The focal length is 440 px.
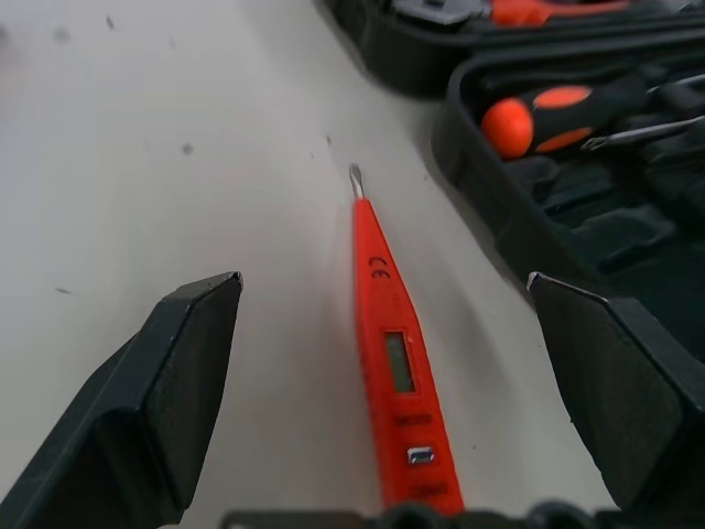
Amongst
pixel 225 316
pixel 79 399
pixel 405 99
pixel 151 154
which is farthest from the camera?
pixel 405 99

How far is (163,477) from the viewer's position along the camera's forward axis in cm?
6.4

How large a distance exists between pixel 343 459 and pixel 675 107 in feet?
0.683

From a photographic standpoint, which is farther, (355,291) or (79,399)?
(355,291)

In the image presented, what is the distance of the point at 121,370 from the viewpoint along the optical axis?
0.063 m

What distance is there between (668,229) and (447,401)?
0.115 m

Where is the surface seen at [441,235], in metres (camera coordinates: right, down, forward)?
(0.031, -0.011, 0.151)

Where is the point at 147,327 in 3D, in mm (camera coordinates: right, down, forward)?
(-33, 10, 70)

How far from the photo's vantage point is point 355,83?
0.621 ft

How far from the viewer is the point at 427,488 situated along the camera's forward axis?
0.330 feet

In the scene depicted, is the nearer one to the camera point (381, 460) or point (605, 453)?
point (605, 453)

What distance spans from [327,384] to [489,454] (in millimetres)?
45

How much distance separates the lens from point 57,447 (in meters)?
0.055

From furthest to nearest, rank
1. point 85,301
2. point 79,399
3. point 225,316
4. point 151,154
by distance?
point 151,154, point 85,301, point 225,316, point 79,399

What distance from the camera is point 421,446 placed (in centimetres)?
10.5

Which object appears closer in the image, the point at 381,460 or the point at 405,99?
the point at 381,460

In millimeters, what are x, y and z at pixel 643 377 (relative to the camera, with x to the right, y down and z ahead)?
(44, 17, 65)

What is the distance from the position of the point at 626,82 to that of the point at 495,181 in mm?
104

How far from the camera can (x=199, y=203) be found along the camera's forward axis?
0.457 feet

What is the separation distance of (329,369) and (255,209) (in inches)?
2.32

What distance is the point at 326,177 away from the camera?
0.510 feet

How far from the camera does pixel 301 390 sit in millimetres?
109

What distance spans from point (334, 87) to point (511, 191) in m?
0.090
